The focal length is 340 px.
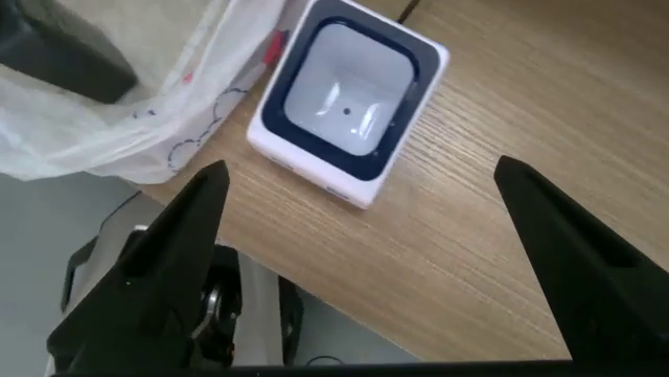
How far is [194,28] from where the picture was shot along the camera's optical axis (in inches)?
11.21

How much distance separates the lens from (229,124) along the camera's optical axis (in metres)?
0.29

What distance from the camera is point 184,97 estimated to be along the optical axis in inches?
9.49

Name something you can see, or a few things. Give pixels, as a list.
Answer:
- scanner (346, 98)

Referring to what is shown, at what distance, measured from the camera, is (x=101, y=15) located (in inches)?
11.37

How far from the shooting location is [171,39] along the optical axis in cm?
28.7

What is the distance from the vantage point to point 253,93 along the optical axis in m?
0.29

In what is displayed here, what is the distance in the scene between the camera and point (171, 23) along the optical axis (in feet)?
0.94

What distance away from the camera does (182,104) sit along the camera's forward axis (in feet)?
0.79

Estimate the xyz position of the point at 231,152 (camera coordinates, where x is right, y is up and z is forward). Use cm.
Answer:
(-8.5, 2.8, 28.7)
